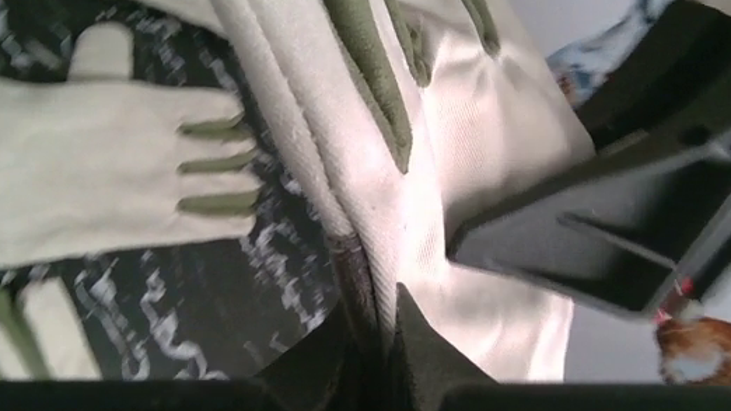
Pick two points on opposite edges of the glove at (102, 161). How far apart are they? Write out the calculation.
True size: about 17.6 cm
Edges: (85, 32), (114, 250)
Apparent size = sqrt((114 - 85)^2 + (250 - 32)^2) = 220 px
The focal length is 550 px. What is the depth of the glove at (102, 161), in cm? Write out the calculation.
Distance = focal length * true size / apparent size = 550 * 17.6 / 220 = 44.0 cm
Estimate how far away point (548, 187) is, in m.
0.165
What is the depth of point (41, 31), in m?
0.409
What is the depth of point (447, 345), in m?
0.096
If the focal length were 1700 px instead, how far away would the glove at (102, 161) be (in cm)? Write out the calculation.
Distance = focal length * true size / apparent size = 1700 * 17.6 / 220 = 136.0 cm
